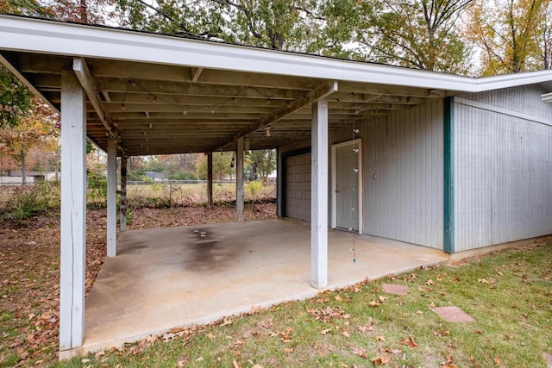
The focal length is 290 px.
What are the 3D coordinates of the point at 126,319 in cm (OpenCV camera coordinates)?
(-140, 127, 271)

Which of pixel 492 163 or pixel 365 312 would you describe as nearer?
pixel 365 312

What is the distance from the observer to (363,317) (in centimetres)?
277

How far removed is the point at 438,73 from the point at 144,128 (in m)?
5.05

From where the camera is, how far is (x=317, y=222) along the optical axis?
3293 millimetres

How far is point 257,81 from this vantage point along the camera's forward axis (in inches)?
125

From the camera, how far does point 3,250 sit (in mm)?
5957

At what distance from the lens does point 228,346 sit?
2357 mm

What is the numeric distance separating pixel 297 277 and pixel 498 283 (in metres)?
2.50

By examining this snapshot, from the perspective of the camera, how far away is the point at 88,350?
7.52ft

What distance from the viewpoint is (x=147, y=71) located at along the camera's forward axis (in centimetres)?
277

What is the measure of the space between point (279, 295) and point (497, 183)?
181 inches

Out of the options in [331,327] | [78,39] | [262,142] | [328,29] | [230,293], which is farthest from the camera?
[328,29]

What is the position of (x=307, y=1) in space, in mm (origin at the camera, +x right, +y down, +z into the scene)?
(1227, -7129, 11273)

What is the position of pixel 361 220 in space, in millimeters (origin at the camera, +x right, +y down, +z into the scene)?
(1876, 792, 6320)

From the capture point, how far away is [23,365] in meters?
2.23

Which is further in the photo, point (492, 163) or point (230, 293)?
point (492, 163)

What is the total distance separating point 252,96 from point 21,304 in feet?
12.2

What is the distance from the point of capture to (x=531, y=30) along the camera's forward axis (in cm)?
1179

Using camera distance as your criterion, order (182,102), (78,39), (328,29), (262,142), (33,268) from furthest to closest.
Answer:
(328,29)
(262,142)
(33,268)
(182,102)
(78,39)

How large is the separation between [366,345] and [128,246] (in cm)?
506

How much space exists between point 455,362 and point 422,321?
58cm

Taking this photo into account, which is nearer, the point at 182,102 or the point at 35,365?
the point at 35,365
